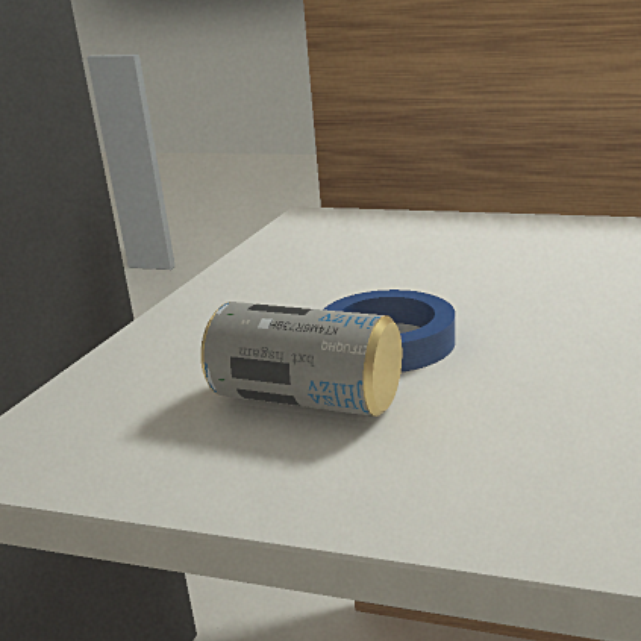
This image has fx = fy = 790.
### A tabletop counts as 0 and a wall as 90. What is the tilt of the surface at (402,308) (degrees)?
90 deg.

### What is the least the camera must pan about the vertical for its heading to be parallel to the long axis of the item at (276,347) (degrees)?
64 deg.

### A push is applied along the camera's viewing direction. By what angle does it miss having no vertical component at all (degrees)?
23 deg.

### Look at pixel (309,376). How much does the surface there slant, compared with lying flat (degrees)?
83 deg.

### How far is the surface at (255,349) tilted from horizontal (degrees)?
59 deg.

